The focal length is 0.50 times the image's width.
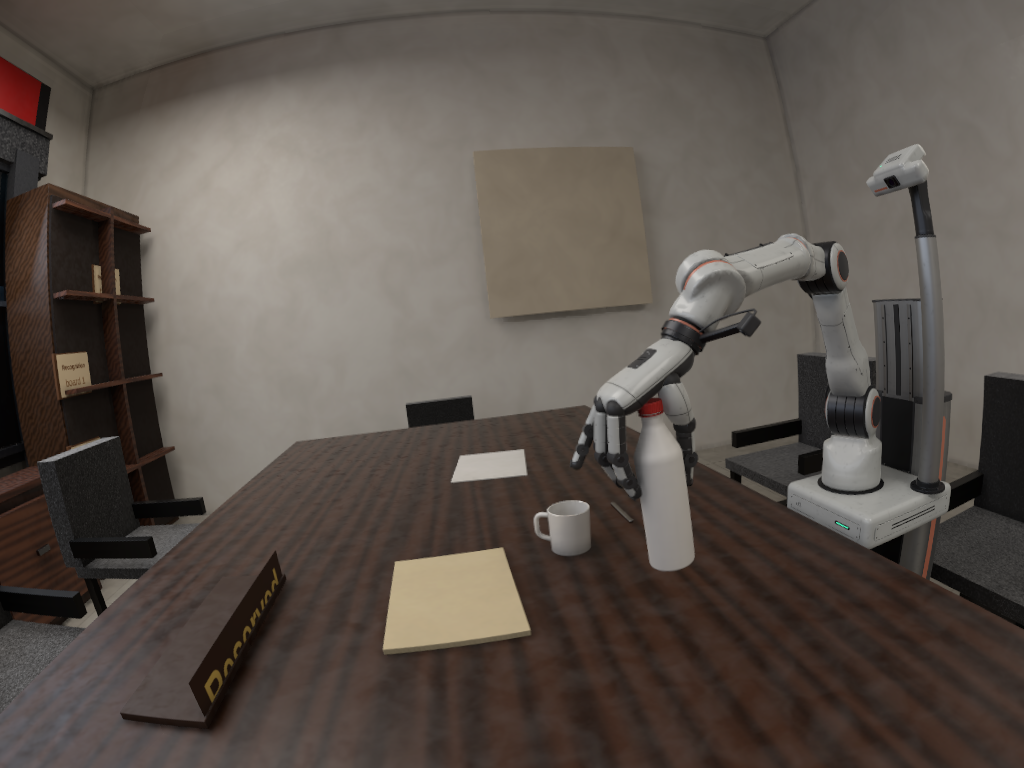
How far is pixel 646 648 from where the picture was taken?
2.252 feet

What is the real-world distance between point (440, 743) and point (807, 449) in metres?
2.437

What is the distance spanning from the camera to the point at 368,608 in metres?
0.885

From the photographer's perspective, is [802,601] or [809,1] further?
[809,1]

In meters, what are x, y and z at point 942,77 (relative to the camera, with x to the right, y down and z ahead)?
(3.002, -2.137, 2.252)

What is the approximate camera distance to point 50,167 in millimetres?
2724

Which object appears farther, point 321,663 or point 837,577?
point 837,577

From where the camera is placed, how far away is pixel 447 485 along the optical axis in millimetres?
1633

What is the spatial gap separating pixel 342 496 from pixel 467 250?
8.647ft

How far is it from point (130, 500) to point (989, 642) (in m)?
3.095

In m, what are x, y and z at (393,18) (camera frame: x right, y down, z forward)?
(-0.998, -3.079, 3.523)

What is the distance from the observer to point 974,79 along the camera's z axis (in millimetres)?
1995

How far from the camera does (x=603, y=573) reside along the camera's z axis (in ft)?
3.103

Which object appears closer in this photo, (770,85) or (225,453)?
(225,453)

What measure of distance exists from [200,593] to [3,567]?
6.122 ft

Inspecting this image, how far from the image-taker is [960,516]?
128.1 centimetres

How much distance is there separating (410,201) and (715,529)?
3.404 metres

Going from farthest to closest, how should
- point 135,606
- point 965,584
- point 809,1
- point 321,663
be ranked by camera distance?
1. point 809,1
2. point 965,584
3. point 135,606
4. point 321,663

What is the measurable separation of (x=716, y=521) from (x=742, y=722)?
64.7 cm

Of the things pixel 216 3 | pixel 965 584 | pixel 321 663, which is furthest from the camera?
pixel 216 3

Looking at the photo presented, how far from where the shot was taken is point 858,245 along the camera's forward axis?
11.794ft

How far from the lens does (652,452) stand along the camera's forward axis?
64.0cm

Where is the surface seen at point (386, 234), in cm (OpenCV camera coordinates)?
(-95.1, -113.3, 373.1)
